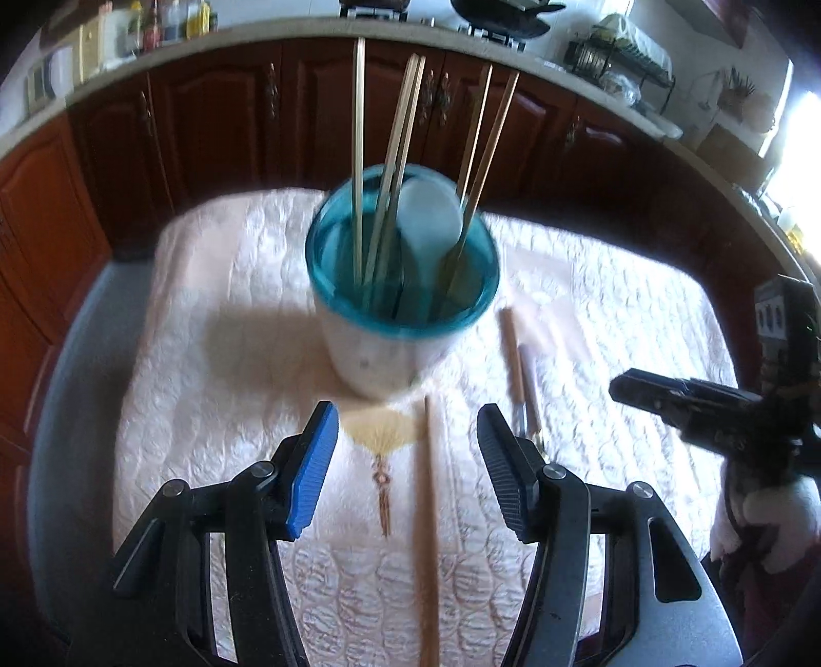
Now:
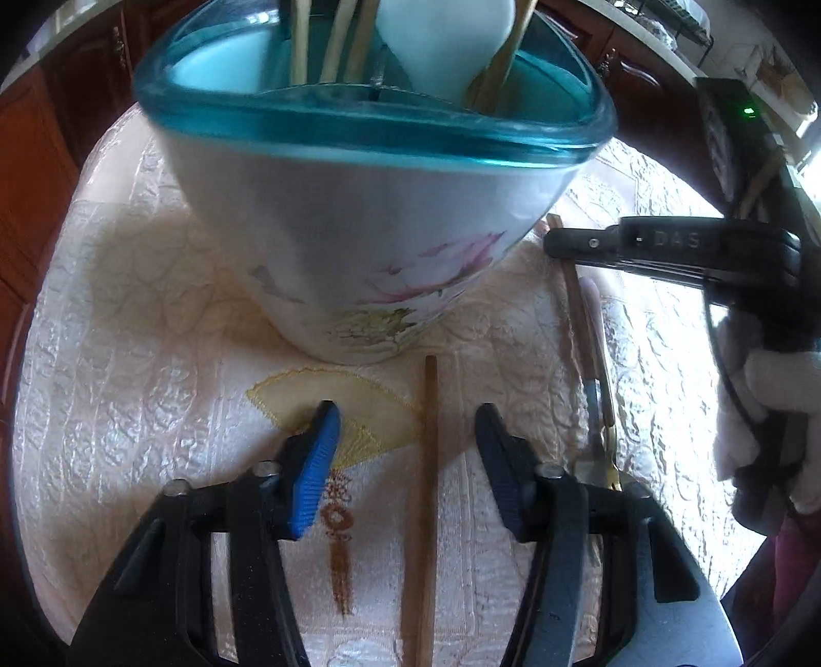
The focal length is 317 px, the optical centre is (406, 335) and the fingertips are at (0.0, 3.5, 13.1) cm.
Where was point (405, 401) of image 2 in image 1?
[414, 419]
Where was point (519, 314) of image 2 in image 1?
[478, 369]
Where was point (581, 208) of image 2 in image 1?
[526, 295]
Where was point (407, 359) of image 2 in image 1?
[415, 397]
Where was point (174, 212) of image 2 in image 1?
[266, 304]
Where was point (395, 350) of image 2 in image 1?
[409, 392]
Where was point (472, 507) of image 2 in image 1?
[453, 472]
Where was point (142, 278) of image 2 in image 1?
[251, 348]
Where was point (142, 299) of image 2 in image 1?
[253, 363]
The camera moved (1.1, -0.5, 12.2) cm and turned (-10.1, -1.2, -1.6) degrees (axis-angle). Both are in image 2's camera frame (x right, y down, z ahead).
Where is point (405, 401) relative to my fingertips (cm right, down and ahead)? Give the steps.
In image 1: (414, 419)
Lens distortion: small
Corrected for the turn = (414, 419) rotated by (10.1, 1.2, 1.6) degrees = (419, 362)
Disparity in y = 362 - 401 = -39 px
Pixels from centre = 362 - 335 = 27 px
Depth = (focal length * move down - pixels from centre * move ahead) / disparity = (317 * (-0.5) - 27 * 12.2) / (-39) = (-158.5 - 329.4) / (-39) = -487.9 / (-39) = 12.5 cm
Right of the camera = (x - centre x) * depth / focal length = (405 - 406) * 12.5 / 317 = 0.0 cm
Down from the camera = (y - centre y) * depth / focal length = (401 - 335) * 12.5 / 317 = 2.6 cm
From the fingertips = (right, down, depth) - fingertips = (0.0, 2.6, 12.5) - (0.0, 3.5, 13.1) = (0.0, -0.9, -0.6) cm
Is that point where the fingertips would close? yes
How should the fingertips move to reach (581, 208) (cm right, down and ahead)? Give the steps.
In image 1: (526, 295)
Lens distortion: too large to triangulate
Depth ~ 20.0 cm
Right of the camera ~ 13.3 cm
Down from the camera ~ -9.7 cm
From the fingertips = (right, down, depth) - fingertips = (13.3, -9.7, 20.0) - (0.0, 3.5, 13.1) = (13.3, -13.2, 6.9) cm
Is that point where the fingertips would close? no
